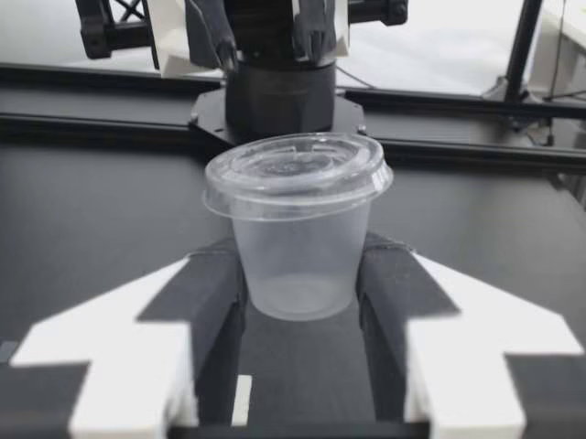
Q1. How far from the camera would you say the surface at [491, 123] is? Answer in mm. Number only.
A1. 745

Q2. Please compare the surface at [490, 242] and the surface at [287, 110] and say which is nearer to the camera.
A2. surface at [490, 242]

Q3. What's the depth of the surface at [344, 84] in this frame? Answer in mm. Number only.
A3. 863

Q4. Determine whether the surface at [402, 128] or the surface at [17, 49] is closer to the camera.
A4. surface at [402, 128]

